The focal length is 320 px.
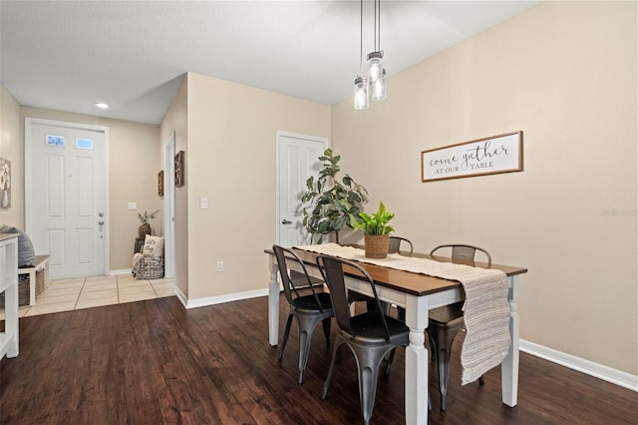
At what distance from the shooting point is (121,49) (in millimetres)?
2918

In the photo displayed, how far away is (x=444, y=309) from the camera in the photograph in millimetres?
2010

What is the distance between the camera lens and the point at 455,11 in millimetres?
2406

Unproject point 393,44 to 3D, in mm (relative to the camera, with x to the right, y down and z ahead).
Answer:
(672, -1519, 2885)

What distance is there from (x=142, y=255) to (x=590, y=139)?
5.36 m

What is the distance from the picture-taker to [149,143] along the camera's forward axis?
17.9 feet

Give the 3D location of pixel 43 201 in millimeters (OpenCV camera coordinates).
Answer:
(-4041, -168, 4676)

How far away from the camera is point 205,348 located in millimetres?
2492

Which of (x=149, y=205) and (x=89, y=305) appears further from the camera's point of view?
(x=149, y=205)

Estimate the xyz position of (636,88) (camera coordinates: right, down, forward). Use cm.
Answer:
(192, -75, 193)

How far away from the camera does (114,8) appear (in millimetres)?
2336

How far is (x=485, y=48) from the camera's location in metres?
2.69

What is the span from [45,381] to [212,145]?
8.20 ft

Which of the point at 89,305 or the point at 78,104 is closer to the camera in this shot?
the point at 89,305

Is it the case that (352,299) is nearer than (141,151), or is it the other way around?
(352,299)

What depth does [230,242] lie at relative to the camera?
377cm

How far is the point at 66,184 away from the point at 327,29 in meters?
4.62

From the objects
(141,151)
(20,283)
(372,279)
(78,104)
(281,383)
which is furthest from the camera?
(141,151)

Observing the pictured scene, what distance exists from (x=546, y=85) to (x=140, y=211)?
5.70 m

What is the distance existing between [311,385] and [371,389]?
55 cm

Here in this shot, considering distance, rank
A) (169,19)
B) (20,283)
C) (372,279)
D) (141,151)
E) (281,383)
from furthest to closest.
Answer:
(141,151) > (20,283) > (169,19) > (281,383) > (372,279)

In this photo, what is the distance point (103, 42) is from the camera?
2793mm

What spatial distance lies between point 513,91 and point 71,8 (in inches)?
134
